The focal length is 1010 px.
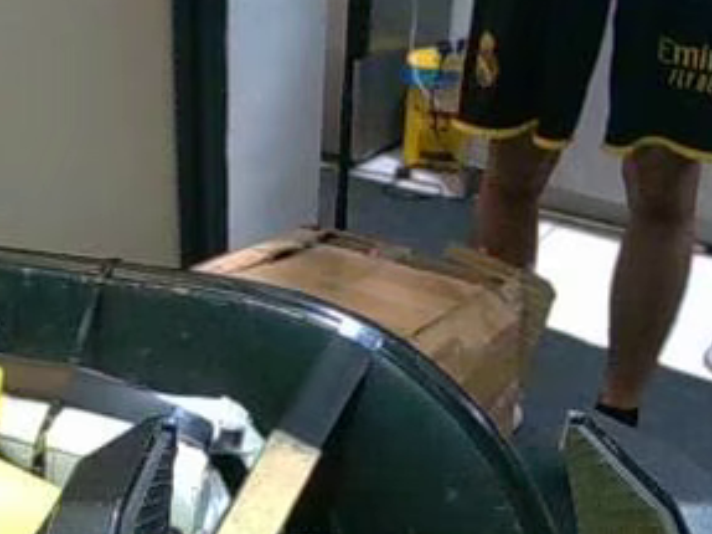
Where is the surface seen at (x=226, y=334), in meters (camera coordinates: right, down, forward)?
(-0.047, 0.024, 0.355)

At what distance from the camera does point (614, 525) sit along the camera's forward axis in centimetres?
9.9

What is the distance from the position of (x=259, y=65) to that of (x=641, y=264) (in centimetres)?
52.8

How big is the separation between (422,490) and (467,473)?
0.016m

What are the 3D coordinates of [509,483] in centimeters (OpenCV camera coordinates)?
(4.9, 7.1, 33.5)

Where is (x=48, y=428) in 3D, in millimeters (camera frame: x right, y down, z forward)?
(-95, 49, 301)

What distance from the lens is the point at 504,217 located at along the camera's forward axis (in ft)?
4.237

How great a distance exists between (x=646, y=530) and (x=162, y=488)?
0.153 ft

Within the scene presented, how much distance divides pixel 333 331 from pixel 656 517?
26.0 cm

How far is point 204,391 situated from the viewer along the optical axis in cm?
35.5

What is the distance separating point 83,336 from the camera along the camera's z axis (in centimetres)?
35.3

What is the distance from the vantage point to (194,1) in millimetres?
1017

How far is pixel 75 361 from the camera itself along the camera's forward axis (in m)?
0.351

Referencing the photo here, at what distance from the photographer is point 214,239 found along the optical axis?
1.108 metres

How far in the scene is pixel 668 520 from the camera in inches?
3.48

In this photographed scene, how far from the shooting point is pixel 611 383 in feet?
4.497
